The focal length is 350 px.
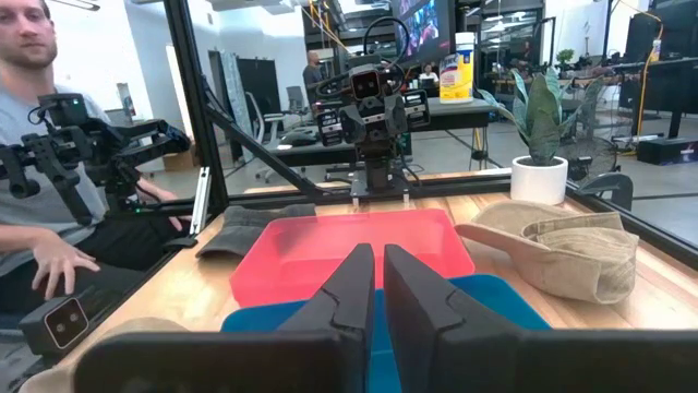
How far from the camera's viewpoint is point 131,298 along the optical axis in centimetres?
48.7

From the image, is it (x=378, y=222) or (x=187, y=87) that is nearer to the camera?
(x=378, y=222)

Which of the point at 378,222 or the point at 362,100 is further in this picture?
the point at 362,100

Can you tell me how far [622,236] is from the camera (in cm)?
41.9

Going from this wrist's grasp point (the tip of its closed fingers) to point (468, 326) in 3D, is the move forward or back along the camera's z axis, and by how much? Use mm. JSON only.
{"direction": "back", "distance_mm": 50}

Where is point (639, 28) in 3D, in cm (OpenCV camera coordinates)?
(319.0, -184.8, 379.7)

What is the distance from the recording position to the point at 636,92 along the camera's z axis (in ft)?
12.674

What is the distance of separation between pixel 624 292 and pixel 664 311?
4.3cm

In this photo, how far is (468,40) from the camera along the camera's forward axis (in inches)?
43.23

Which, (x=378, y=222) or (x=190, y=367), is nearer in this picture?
(x=190, y=367)

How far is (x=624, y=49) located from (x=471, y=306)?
521.1cm

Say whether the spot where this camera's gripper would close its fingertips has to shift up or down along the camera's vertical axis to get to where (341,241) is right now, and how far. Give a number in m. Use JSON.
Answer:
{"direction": "down", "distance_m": 0.041}

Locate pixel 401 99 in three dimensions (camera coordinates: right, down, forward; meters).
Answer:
(0.089, -0.158, 0.562)

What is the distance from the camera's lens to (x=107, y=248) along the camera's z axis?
77.7cm

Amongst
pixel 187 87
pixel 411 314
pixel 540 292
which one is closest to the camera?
pixel 411 314

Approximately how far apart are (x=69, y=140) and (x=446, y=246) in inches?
27.81

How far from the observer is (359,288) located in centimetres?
7.3

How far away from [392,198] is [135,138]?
0.616m

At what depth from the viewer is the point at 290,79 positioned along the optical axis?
4480 millimetres

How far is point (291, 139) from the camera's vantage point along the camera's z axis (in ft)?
4.011

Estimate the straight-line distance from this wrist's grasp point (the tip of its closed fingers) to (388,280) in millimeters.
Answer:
14

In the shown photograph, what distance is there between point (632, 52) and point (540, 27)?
3.291 feet

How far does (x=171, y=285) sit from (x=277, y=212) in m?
0.208

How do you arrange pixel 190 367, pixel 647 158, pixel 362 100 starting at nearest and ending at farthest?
pixel 190 367 < pixel 362 100 < pixel 647 158

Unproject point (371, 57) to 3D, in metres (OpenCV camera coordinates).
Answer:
(0.044, -0.246, 0.611)

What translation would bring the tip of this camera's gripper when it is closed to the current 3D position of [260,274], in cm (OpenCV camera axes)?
(-11.5, 7.3, 31.9)

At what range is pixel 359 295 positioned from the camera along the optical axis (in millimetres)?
71
